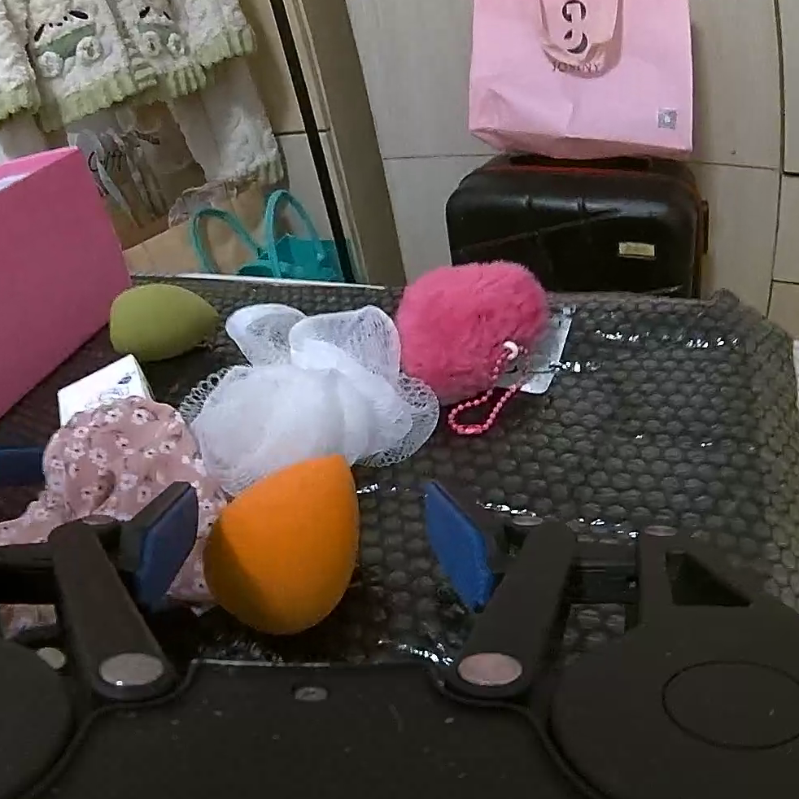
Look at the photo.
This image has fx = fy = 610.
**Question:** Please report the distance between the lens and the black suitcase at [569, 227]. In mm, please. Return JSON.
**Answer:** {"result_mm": 705}

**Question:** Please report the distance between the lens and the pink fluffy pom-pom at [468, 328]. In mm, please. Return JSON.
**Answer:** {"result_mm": 212}

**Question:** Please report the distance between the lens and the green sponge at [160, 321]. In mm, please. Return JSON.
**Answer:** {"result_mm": 297}

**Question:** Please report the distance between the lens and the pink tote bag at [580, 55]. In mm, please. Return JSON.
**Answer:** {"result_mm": 660}

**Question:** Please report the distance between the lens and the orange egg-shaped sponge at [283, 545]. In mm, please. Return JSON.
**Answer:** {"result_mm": 146}

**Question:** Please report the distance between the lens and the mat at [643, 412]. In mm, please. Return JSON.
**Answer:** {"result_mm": 197}

